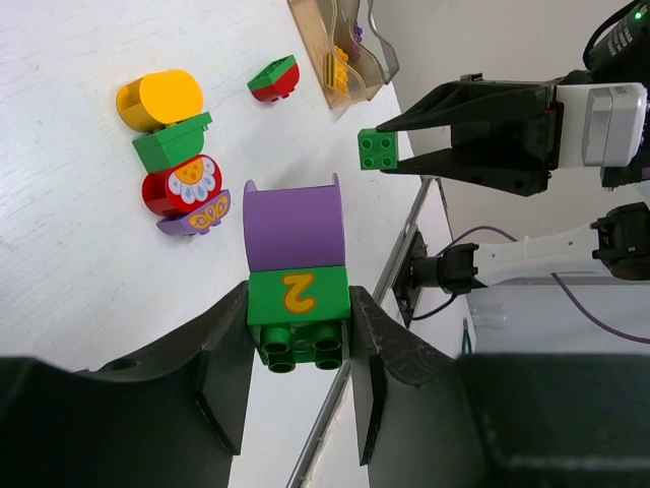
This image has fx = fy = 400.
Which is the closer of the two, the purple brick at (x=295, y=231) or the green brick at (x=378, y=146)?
the purple brick
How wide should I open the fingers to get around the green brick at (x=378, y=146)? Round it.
3cm
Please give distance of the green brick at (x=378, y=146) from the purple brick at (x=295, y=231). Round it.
23cm
